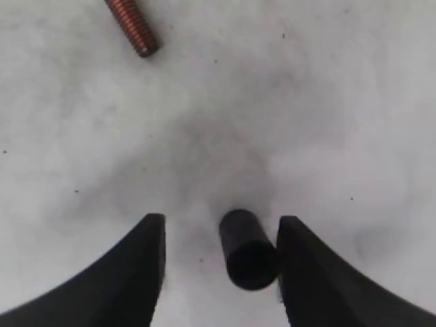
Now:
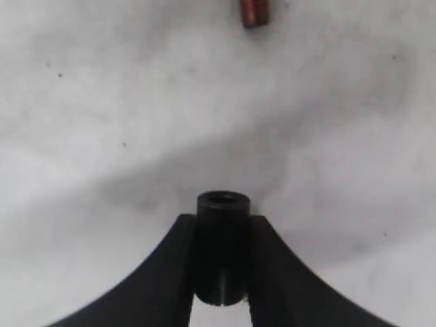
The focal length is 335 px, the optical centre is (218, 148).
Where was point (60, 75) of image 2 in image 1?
[5, 152]
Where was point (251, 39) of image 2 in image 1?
[152, 65]
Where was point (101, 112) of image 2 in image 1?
[49, 169]
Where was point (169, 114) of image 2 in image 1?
[106, 151]
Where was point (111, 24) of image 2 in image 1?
[31, 94]
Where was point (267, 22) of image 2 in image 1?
[159, 46]
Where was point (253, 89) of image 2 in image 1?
[170, 105]
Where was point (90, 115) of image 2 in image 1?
[40, 175]
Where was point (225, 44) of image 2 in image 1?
[131, 77]
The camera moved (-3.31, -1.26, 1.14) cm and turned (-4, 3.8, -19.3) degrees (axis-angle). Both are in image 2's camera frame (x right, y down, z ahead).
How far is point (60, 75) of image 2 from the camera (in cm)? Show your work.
Same point in image 1: (5, 152)
Lens distortion: small
With the camera's turn undone = (5, 152) rotated by (4, -3.8, 19.3) degrees = (-14, 50)
Parallax in x = -14 - 60 = -74 px
Pixels from centre = -14 - 218 = -232 px
Depth = (focal length * move right - pixels from centre * move ahead) / parallax = (335 * (-3.31) - (-232) * 1.14) / (-74) = (-1108.85 - (-264.48)) / (-74) = -844.37 / (-74) = 11.4 cm
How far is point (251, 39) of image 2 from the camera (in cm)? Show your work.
Same point in image 1: (152, 65)
Lens distortion: small
With the camera's turn undone = (152, 65) rotated by (4, -3.8, 19.3) degrees = (164, 17)
Parallax in x = 164 - 251 = -87 px
Pixels from centre = 164 - 218 = -54 px
Depth = (focal length * move right - pixels from centre * move ahead) / parallax = (335 * (-3.31) - (-54) * 1.14) / (-87) = (-1108.85 - (-61.56)) / (-87) = -1047.29 / (-87) = 12.0 cm
